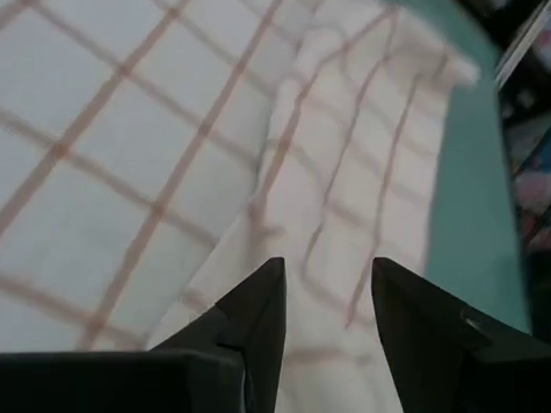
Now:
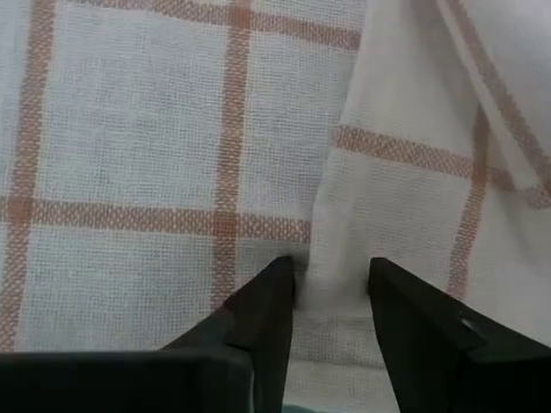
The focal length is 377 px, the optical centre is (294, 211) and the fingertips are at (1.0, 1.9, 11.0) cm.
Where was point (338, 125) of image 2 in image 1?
[186, 287]
